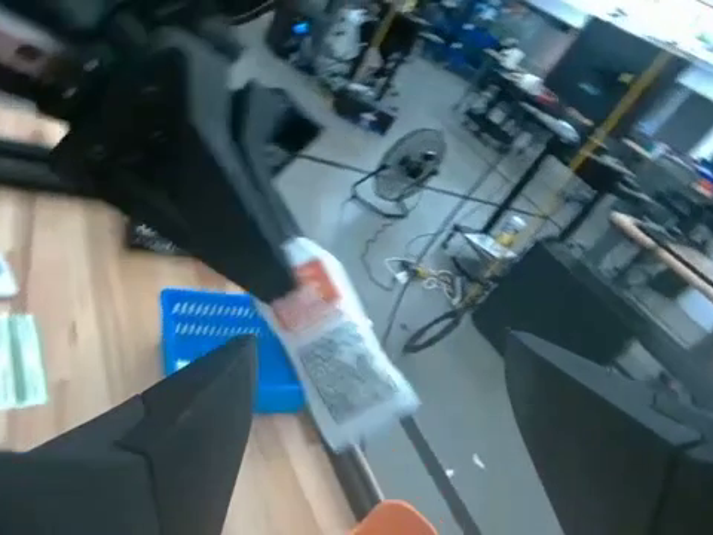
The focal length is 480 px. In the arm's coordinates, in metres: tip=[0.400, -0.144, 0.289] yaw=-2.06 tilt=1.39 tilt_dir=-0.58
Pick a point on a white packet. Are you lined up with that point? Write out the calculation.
White packet: at (360, 393)
Spot straight below the gripper: below the image
Gap right in the image ≈ 0.012 m
Gap up in the image ≈ 0.020 m
Image right, in the arm's axes = (cos(yaw), sin(yaw)) = (cos(-2.06), sin(-2.06)) = (-0.470, -0.883)
Image up, in the arm's axes = (-sin(yaw), cos(yaw)) = (0.883, -0.470)
Move = gap right × image right + gap up × image up = 0.012 × (-0.470, -0.883) + 0.020 × (0.883, -0.470) = (0.012, -0.020) m
New position = tip + move = (0.400, -0.144) + (0.012, -0.020) = (0.412, -0.164) m
Distance to move = √(0.012² + (-0.020)²) = 0.023 m
Lined up (within 0.02 m)? 0.023 ≥ 0.02, so no
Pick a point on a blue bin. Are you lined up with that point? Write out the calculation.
Blue bin: at (204, 317)
Spot straight below the gripper: below the image
Gap right in the image ≈ -0.030 m
Gap up in the image ≈ 0.290 m
Image right, in the arm's axes = (cos(yaw), sin(yaw)) = (cos(-2.06), sin(-2.06)) = (-0.470, -0.883)
Image up, in the arm's axes = (-sin(yaw), cos(yaw)) = (0.883, -0.470)
Move = gap right × image right + gap up × image up = -0.030 × (-0.470, -0.883) + 0.290 × (0.883, -0.470) = (0.270, -0.110) m
New position = tip + move = (0.400, -0.144) + (0.270, -0.110) = (0.670, -0.254) m
Distance to move = √(0.270² + (-0.110)²) = 0.292 m
Lined up (within 0.02 m)? 0.292 ≥ 0.02, so no
